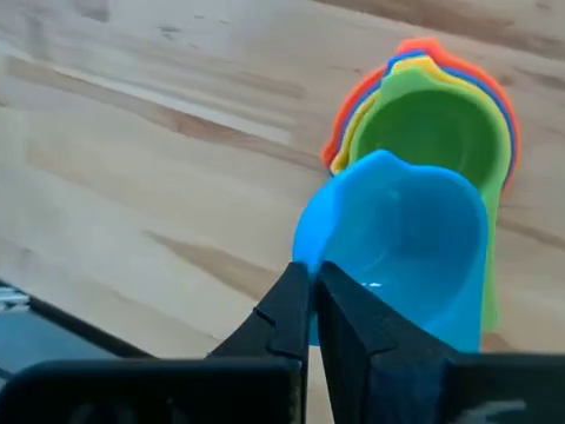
Need to know if the surface at <77, 233> is further from the camera than the green cup at <429, 130>.
yes
Could you tell me how far apart the surface at <441, 193> and the green cup at <429, 130> really are? Answer in cm. Digits only.
6.2
Please verify whether the lens is less than 26 centimetres from the surface at <84, 184>.
no
Give me the range from the camera to the surface at <441, 193>. Answer in cm. Digits only.
12.9
Give the 3D distance separating the surface at <553, 401> and the surface at <225, 116>. Answer in cm. Digits only.
25.4
Ranking the surface at <419, 234> and the surface at <553, 401> by distance from the camera, which comes out farther?
surface at <419, 234>
Need depth of the surface at <225, 116> from the camera. Answer in cm. Digits only.
26.7
Camera distance of the surface at <536, 397>? Answer in cm. Digits only.
3.6
